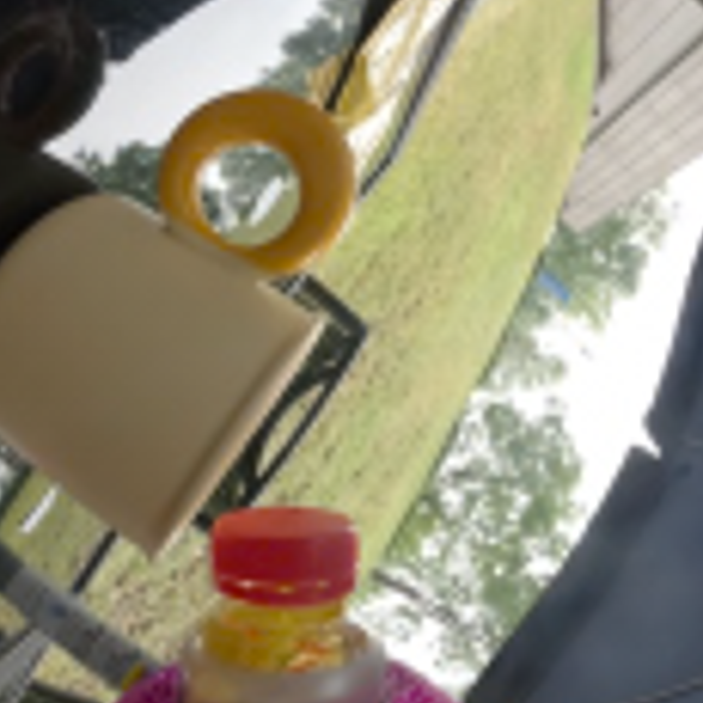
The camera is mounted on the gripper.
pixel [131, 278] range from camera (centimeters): 12
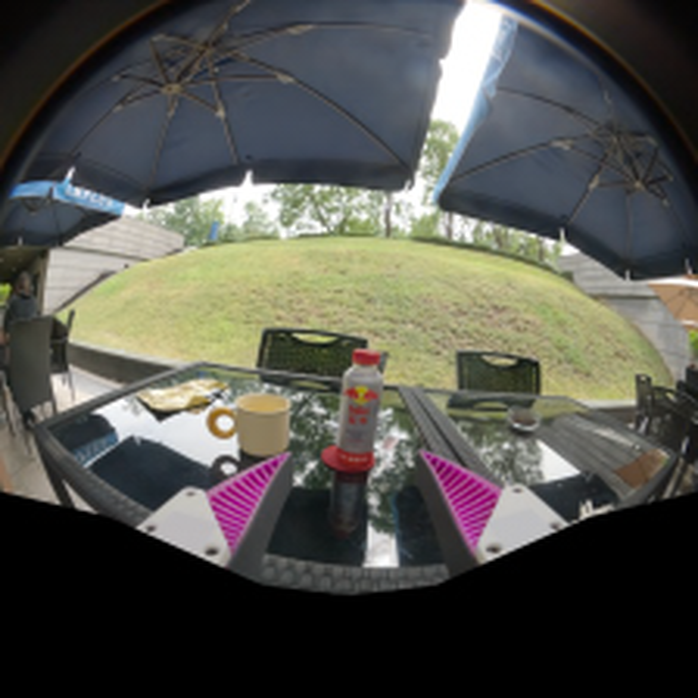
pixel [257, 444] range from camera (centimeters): 39
